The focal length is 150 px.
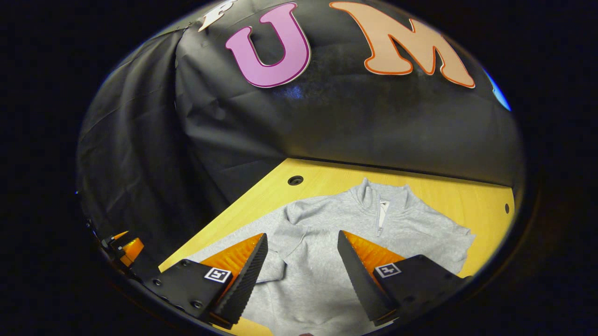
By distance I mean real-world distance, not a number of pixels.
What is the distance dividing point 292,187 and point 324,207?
0.510ft

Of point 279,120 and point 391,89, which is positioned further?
point 279,120

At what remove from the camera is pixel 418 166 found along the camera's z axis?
340mm

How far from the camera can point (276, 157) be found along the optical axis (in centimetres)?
60.4

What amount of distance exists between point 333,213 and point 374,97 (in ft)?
1.117

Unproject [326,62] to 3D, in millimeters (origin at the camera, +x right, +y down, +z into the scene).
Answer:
(68, -313, 276)

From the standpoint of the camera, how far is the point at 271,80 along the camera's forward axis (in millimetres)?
356

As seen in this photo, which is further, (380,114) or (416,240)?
(380,114)

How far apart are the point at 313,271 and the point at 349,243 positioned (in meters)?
0.165

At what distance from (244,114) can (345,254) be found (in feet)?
1.772

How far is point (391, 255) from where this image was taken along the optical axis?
8.0 centimetres

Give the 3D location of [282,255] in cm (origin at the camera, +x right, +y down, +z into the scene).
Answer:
(-3.3, 18.1, 24.4)

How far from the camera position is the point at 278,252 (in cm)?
24.9

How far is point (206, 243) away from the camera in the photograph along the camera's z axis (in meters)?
0.298

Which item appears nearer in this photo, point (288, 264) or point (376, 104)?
point (288, 264)

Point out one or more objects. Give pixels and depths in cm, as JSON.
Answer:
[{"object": "grey zip-neck sweatshirt", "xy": [327, 243], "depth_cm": 26.4}, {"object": "sleeve", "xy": [280, 255], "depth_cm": 24.4}, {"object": "yellow wooden table", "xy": [327, 175], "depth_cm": 49.2}]

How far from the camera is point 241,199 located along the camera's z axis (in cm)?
46.2

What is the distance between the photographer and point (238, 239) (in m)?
0.295
